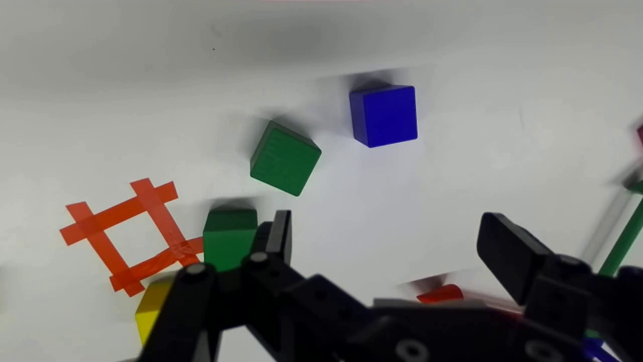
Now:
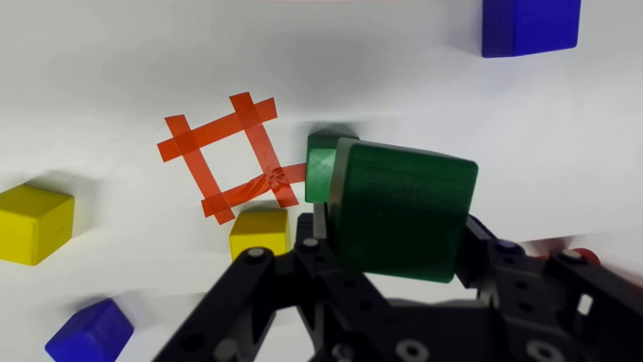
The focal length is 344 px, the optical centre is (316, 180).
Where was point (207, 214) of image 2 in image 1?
[116, 288]
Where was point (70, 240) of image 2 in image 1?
out of view
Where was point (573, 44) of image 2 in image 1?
[415, 136]
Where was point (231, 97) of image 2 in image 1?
[131, 183]
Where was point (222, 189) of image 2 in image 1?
[129, 265]
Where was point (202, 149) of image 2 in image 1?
[106, 230]
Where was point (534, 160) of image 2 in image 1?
[407, 217]
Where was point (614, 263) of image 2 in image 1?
[481, 292]
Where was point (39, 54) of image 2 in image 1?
out of view
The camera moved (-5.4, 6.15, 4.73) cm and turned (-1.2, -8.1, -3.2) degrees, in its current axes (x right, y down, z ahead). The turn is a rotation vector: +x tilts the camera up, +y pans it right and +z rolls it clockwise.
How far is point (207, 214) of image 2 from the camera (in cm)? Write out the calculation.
Match in image 1: (116, 288)
Lens distortion: small
With the camera's turn undone = (116, 288) rotated by (1.2, 8.1, 3.2) degrees = (172, 264)
Disparity in y = 264 − 214 = 50 px
Pixels from centre = 264 − 180 = 84 px
Depth = (focal length × move down − pixels from centre × move ahead) / disparity = (344 × 6.15 − 84 × 4.73) / 50 = (2115.6 − 397.32) / 50 = 1718.28 / 50 = 34.4 cm
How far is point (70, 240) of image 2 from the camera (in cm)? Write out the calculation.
Match in image 1: out of view, so can't triangulate
Depth by eye ≈ 34.7 cm
